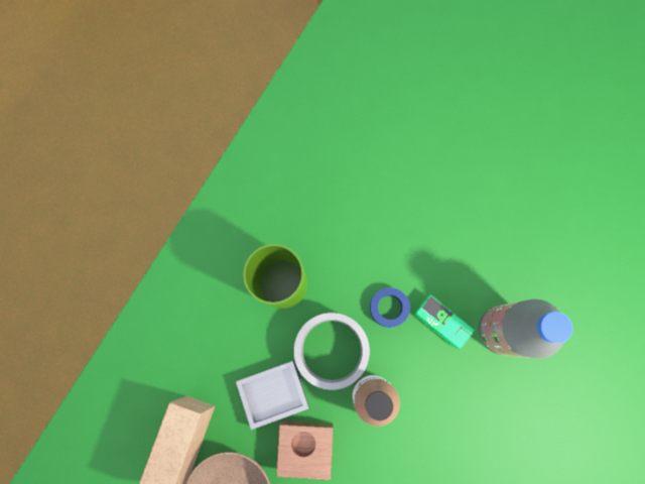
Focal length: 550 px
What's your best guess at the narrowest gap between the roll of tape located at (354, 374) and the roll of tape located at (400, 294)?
roughly 0.9 inches
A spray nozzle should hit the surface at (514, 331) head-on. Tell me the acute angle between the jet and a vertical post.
roughly 62°
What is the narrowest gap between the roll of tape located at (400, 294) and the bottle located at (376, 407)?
roughly 2.5 inches
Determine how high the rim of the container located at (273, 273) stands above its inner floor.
roughly 4.5 inches
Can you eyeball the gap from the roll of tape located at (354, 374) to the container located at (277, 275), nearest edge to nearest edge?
roughly 1.1 inches
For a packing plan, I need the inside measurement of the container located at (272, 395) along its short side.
roughly 2.0 inches
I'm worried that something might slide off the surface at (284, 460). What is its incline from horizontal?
roughly 0°
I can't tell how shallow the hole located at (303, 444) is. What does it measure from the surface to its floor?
roughly 1.0 inches
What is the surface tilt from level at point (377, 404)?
roughly 0°
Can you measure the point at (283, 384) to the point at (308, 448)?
roughly 3.3 inches
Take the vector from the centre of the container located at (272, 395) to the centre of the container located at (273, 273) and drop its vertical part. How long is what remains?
roughly 5.6 inches
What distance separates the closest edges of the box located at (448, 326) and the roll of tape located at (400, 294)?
roughly 0.3 inches
